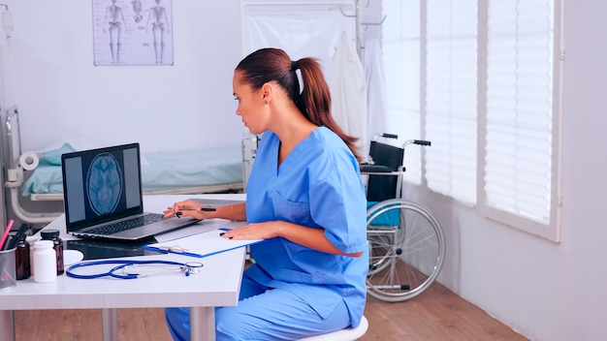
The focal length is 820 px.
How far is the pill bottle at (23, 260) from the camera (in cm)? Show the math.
Edge pixels: (24, 235), (26, 279)
Actual size: about 9.4 cm
Size in pixels = sqrt((26 - 24)^2 + (279 - 235)^2) = 44 px
Distance from the camera = focal length * actual size / size in pixels = 820 * 9.4 / 44 = 175.2 cm
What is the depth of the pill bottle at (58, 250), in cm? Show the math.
Edge pixels: (47, 229), (62, 274)
Actual size: about 10.6 cm
Size in pixels = sqrt((62 - 47)^2 + (274 - 229)^2) = 47 px
Distance from the camera = focal length * actual size / size in pixels = 820 * 10.6 / 47 = 184.9 cm
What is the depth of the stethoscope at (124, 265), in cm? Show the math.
Edge pixels: (66, 269), (199, 269)
Actual size: about 30.0 cm
Size in pixels = 199 - 66 = 133 px
Distance from the camera = focal length * actual size / size in pixels = 820 * 30.0 / 133 = 185.0 cm
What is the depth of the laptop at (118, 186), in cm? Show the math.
Edge pixels: (65, 220), (199, 220)
Actual size: about 38.3 cm
Size in pixels = 199 - 65 = 134 px
Distance from the camera = focal length * actual size / size in pixels = 820 * 38.3 / 134 = 234.4 cm
